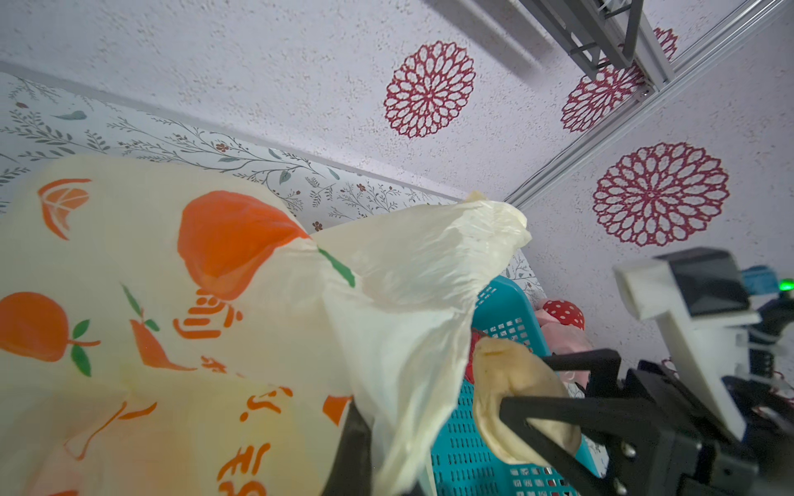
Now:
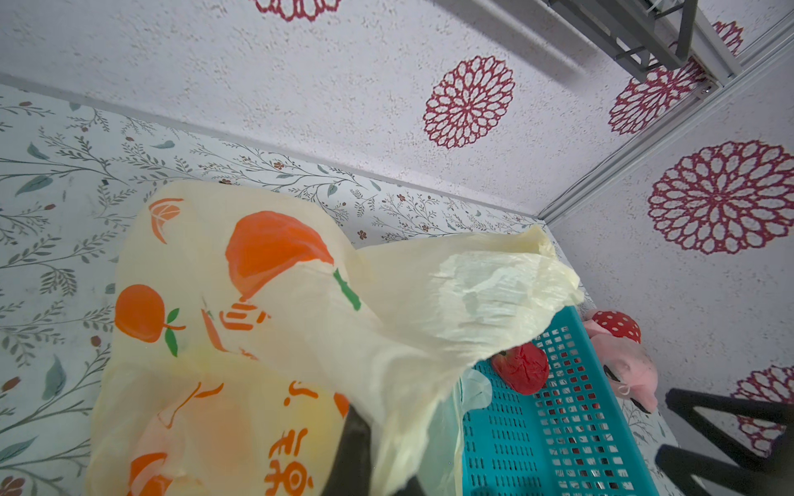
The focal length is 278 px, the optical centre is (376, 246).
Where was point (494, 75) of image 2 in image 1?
[455, 62]
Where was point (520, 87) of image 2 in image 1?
[480, 78]
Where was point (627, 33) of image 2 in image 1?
[581, 28]
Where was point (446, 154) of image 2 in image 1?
[407, 144]
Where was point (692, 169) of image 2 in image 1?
[631, 167]
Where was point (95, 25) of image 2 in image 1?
out of view
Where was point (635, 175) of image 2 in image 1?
[582, 172]
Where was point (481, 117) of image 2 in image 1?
[443, 106]
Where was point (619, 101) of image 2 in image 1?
[571, 99]
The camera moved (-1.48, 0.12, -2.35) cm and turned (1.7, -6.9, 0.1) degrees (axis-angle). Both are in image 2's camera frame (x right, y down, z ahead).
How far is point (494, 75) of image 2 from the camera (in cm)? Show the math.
Same point in image 1: (455, 62)
Lens distortion: small, but non-square pixels can throw off triangulation
Depth by eye ≈ 48.3 cm
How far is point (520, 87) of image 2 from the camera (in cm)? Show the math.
Same point in image 1: (480, 78)
Lens distortion: small, but non-square pixels can throw off triangulation
Depth by eye ≈ 50.9 cm
